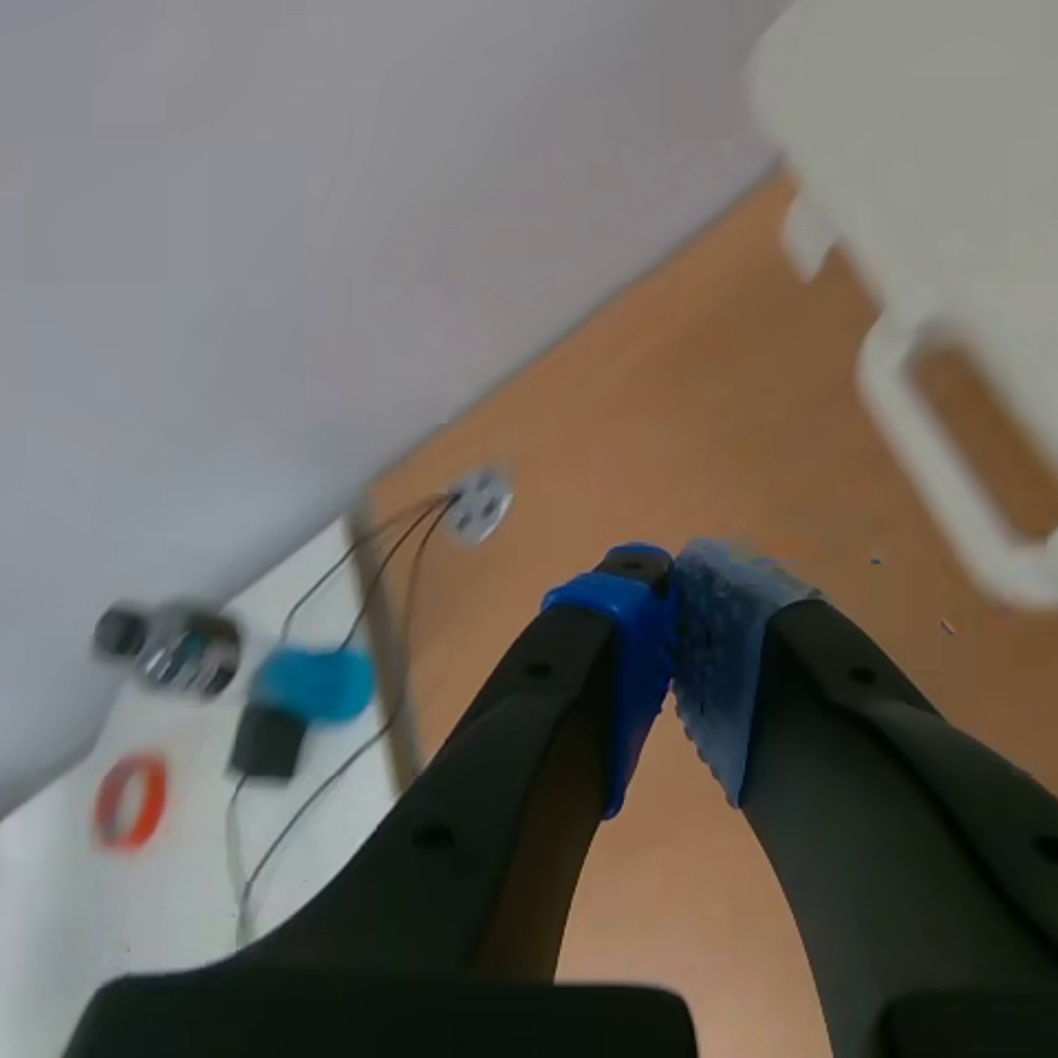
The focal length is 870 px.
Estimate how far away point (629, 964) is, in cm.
54.5
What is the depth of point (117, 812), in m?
0.863
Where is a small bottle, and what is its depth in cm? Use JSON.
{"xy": [179, 649], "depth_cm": 60.1}
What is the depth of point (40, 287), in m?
0.588
